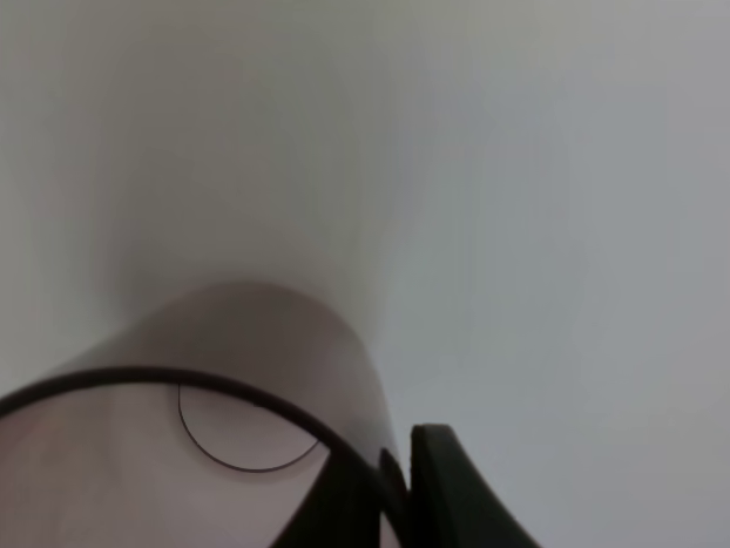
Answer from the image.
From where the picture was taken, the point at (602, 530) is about 20.7 centimetres away.
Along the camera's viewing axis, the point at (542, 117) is 15.7 centimetres out.
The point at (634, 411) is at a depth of 19.0 centimetres.
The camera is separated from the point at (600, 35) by 15.0 centimetres.
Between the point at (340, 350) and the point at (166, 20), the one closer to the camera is the point at (166, 20).
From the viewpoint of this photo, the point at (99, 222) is 16.5 centimetres away.
